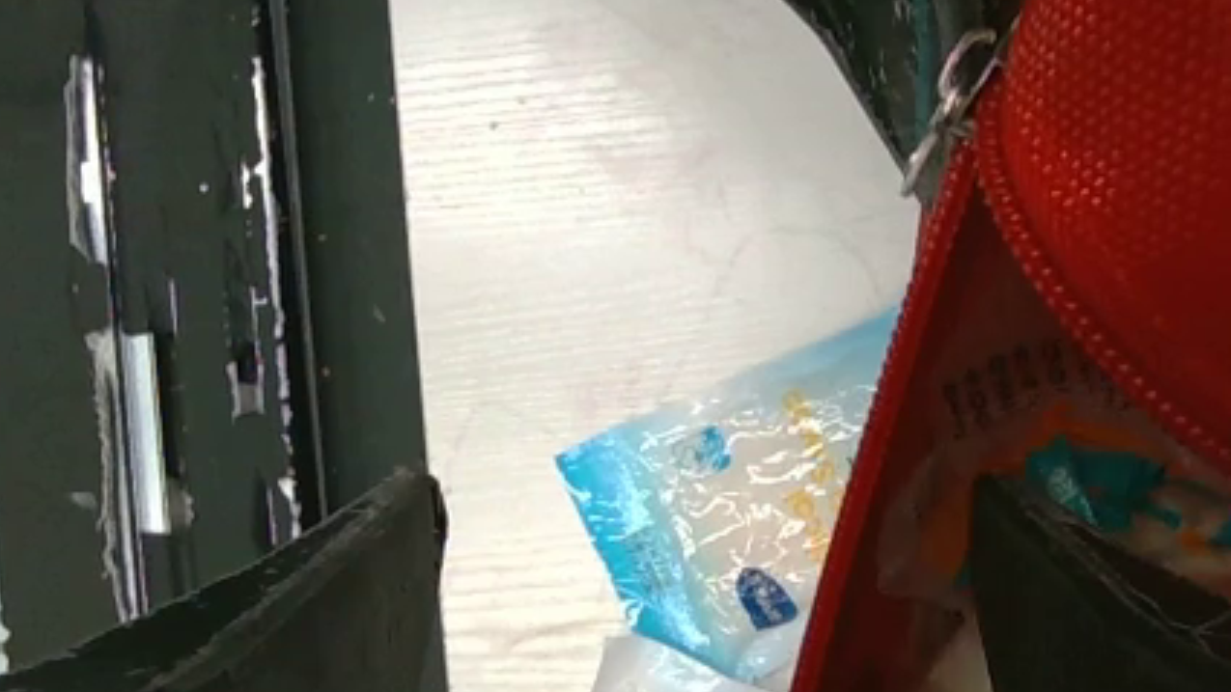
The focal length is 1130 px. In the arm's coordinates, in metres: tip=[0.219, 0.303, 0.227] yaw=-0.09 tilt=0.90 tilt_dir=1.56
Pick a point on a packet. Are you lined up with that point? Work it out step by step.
Packet: pixel (708, 496)
Spot straight below the gripper: (779, 428)
Gap right in the image: about -0.023 m
Gap up in the image: about -0.021 m
Image right, in the arm's axes = (cos(yaw), sin(yaw)) = (cos(-0.09), sin(-0.09)) = (0.996, -0.090)
Image up, in the arm's axes = (-sin(yaw), cos(yaw)) = (0.090, 0.996)
Move = gap right * image right + gap up * image up = -0.023 * (0.996, -0.090) + (-0.021) * (0.090, 0.996) = (-0.025, -0.019) m
New position = tip + move = (0.219, 0.303) + (-0.025, -0.019) = (0.194, 0.284) m
Distance to move = sqrt((-0.025)^2 + (-0.019)^2) = 0.031 m
Lined up (within 0.02 m)? 0.031 >= 0.02, so no
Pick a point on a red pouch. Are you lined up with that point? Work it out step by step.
Red pouch: pixel (1177, 183)
Spot straight below the gripper: (779, 428)
Gap right in the image: about 0.040 m
Gap up in the image: about 0.029 m
Image right, in the arm's axes = (cos(yaw), sin(yaw)) = (cos(-0.09), sin(-0.09)) = (0.996, -0.090)
Image up, in the arm's axes = (-sin(yaw), cos(yaw)) = (0.090, 0.996)
Move = gap right * image right + gap up * image up = 0.040 * (0.996, -0.090) + 0.029 * (0.090, 0.996) = (0.042, 0.025) m
New position = tip + move = (0.219, 0.303) + (0.042, 0.025) = (0.261, 0.328) m
Distance to move = sqrt(0.042^2 + 0.025^2) = 0.049 m
Lined up (within 0.02 m)? 0.049 >= 0.02, so no
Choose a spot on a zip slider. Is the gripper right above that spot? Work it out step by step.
Zip slider: pixel (971, 59)
Spot straight below the gripper: (779, 428)
Gap right in the image: about 0.029 m
Gap up in the image: about 0.044 m
Image right, in the arm's axes = (cos(yaw), sin(yaw)) = (cos(-0.09), sin(-0.09)) = (0.996, -0.090)
Image up, in the arm's axes = (-sin(yaw), cos(yaw)) = (0.090, 0.996)
Move = gap right * image right + gap up * image up = 0.029 * (0.996, -0.090) + 0.044 * (0.090, 0.996) = (0.033, 0.041) m
New position = tip + move = (0.219, 0.303) + (0.033, 0.041) = (0.252, 0.344) m
Distance to move = sqrt(0.033^2 + 0.041^2) = 0.053 m
Lined up (within 0.02 m)? 0.053 >= 0.02, so no
